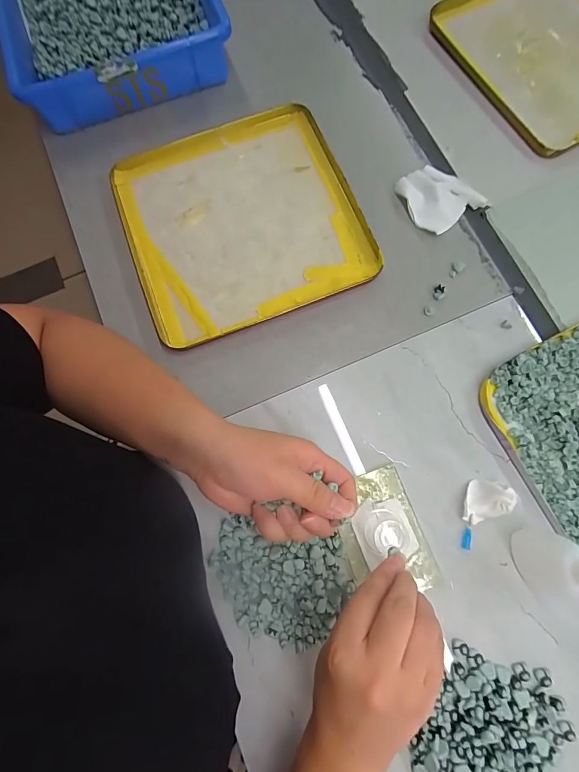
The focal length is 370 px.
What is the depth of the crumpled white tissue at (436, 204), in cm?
39.2
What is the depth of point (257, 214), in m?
0.387
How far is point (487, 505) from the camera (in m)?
0.307
